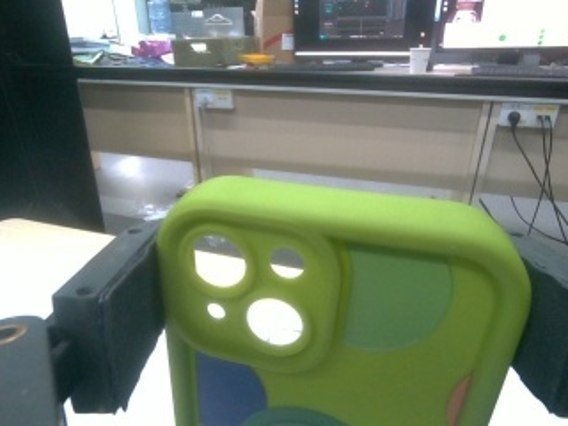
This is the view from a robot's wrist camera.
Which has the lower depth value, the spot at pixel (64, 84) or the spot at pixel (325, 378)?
The spot at pixel (325, 378).

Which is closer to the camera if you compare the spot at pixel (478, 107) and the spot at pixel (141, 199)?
The spot at pixel (478, 107).

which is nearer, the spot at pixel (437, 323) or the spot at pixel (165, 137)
The spot at pixel (437, 323).

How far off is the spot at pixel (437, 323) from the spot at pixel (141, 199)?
2.29m.

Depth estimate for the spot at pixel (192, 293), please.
0.09m.

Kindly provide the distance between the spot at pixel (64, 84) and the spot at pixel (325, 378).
1.45m.

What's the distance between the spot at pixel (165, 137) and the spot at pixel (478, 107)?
1.31m.

